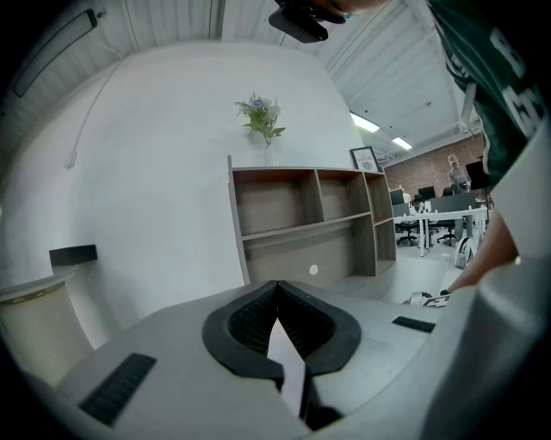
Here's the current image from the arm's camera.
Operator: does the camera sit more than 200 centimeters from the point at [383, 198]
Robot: No.
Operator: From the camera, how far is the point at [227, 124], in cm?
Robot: 46.0 centimeters.
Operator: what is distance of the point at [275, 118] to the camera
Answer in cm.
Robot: 39.6 centimeters.
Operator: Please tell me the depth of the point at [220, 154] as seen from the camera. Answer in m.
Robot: 0.448 meters.
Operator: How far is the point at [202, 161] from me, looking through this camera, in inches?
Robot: 16.7 inches.
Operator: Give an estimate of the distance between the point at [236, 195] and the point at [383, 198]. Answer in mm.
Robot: 793 millimeters.
